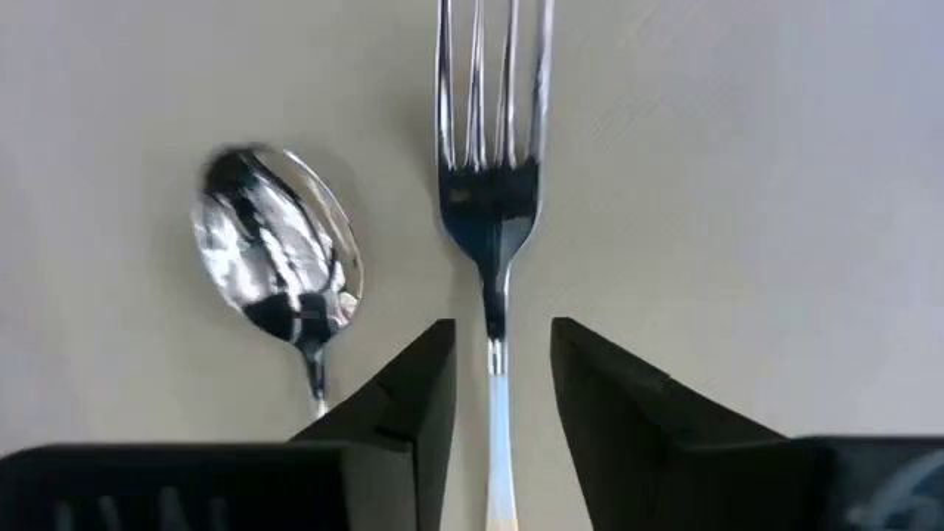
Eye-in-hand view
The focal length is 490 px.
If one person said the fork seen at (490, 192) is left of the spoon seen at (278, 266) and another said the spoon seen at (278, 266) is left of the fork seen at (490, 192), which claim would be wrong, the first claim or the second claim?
the first claim
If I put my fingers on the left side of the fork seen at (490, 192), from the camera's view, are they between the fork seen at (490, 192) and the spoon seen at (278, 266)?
yes
